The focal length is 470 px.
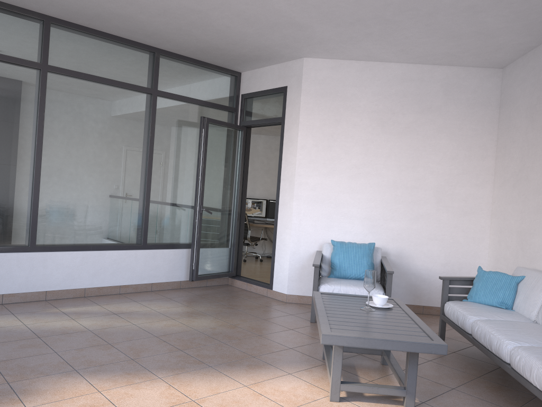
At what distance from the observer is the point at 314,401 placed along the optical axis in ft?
9.43

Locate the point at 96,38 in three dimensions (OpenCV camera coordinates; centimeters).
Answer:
(-190, -179, 510)

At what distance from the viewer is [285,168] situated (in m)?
5.69

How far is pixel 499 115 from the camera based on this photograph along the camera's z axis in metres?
5.39

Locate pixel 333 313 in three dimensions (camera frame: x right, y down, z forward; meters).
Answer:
(0.43, 0.75, 3.21)

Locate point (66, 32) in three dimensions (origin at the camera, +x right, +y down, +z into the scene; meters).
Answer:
(-2.13, -1.78, 4.89)

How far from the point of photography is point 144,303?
503cm

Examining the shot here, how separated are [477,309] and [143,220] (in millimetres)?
3706

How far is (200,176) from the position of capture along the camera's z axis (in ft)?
18.8

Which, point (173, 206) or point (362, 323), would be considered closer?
point (362, 323)

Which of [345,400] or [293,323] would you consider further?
[293,323]

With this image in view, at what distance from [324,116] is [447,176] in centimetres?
160

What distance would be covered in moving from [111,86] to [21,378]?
335cm

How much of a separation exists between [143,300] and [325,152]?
2.66 m

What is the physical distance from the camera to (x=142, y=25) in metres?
4.83

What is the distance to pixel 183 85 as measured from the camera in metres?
5.86

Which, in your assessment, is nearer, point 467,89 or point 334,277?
point 334,277

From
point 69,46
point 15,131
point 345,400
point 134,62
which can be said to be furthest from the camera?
point 134,62

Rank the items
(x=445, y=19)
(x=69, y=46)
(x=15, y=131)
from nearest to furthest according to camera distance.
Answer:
(x=445, y=19), (x=15, y=131), (x=69, y=46)

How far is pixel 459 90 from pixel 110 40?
158 inches

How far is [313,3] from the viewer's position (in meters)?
3.99

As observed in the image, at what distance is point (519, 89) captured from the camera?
4.95 metres

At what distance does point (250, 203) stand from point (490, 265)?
5.82 metres
